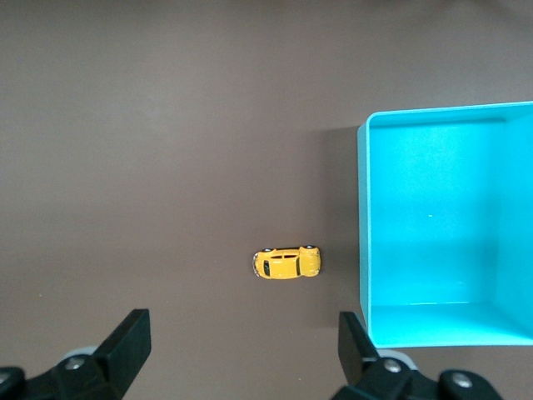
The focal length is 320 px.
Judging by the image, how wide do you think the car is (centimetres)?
4.7cm
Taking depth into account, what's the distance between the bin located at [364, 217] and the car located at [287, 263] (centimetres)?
13.8cm
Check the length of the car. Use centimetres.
10.9cm
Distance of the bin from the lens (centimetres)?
45.1cm
